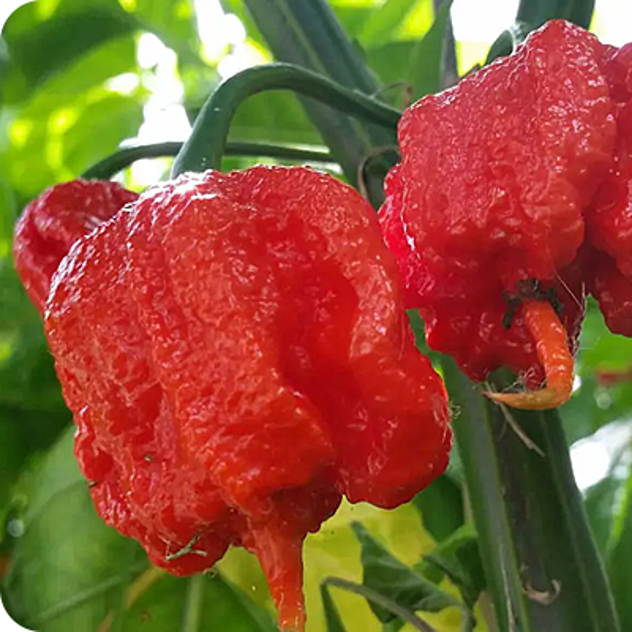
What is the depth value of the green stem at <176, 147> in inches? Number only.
6.8
